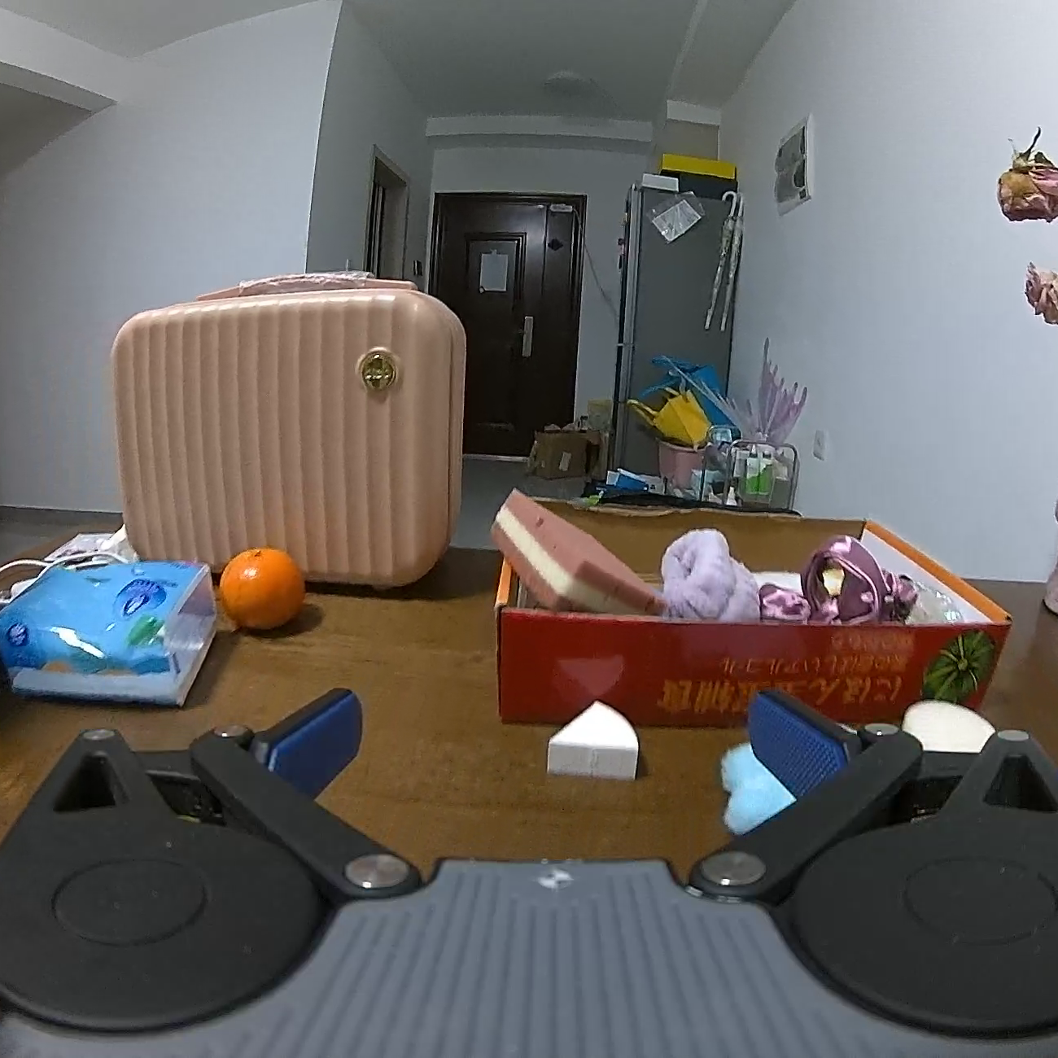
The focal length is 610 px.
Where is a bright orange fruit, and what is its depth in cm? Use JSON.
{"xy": [262, 588], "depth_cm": 39.0}
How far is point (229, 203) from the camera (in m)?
2.205
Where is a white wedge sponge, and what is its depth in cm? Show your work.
Location: (592, 743)
Opposite edges: (552, 736), (638, 743)
Size in pixels = √((638 − 552)² + (743 − 736)²) = 86 px
Physical size ≈ 4.2 cm
Distance = focal length × physical size / size in pixels = 610 × 4.2 / 86 = 29.8 cm
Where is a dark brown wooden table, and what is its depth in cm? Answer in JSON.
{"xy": [415, 692], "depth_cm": 35.2}
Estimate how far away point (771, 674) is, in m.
0.319
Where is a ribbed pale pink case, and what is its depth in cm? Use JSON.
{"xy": [289, 436], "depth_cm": 42.8}
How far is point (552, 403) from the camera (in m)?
4.787
